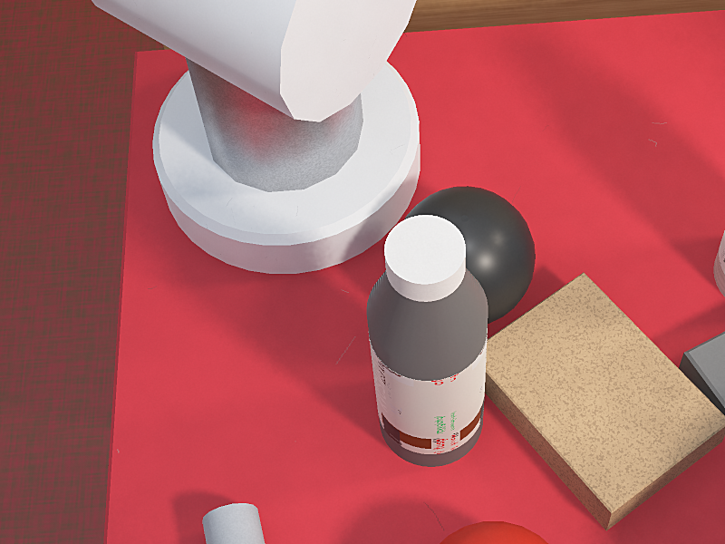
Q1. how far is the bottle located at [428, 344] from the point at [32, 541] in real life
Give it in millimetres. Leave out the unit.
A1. 1050

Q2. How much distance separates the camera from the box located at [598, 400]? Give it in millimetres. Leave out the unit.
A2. 584

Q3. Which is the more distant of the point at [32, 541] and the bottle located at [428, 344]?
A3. point at [32, 541]

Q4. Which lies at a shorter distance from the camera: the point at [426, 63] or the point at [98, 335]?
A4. point at [426, 63]

